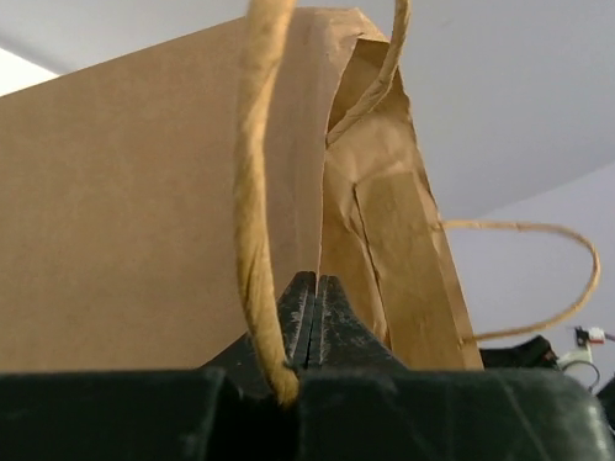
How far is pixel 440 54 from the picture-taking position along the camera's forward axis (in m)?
0.53

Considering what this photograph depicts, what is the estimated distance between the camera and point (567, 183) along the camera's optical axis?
2.923 ft

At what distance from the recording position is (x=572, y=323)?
2.738 feet

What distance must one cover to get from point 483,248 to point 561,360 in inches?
14.15

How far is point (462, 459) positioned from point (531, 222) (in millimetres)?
988

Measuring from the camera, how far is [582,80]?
0.61m

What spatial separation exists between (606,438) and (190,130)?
0.21 m

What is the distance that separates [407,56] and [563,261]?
560 millimetres

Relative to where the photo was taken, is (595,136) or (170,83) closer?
(170,83)

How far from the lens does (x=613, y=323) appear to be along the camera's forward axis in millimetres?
795

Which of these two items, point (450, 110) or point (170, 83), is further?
point (450, 110)

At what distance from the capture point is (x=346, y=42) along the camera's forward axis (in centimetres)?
17.0

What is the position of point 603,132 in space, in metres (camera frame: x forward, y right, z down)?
(0.734, 0.471, -0.156)

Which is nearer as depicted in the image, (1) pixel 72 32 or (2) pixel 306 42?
(2) pixel 306 42

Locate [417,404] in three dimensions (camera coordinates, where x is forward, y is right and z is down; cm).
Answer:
(3.3, 0.8, 1.2)

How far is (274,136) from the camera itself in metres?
0.18

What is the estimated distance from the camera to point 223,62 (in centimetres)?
22.3
